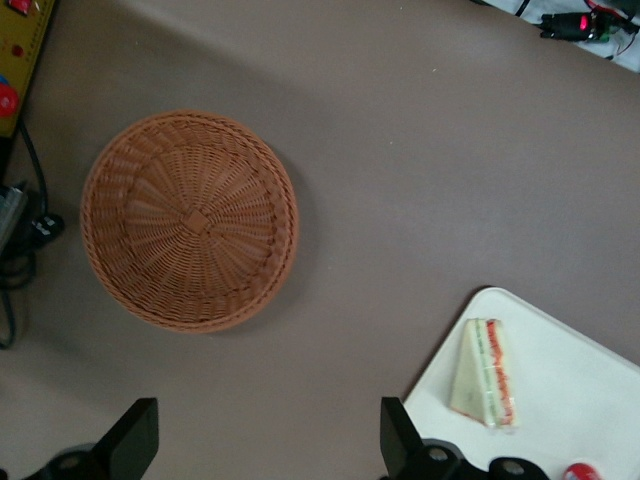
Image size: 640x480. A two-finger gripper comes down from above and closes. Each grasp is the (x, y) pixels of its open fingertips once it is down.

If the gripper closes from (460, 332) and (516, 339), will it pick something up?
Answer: No

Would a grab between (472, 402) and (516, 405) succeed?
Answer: Yes

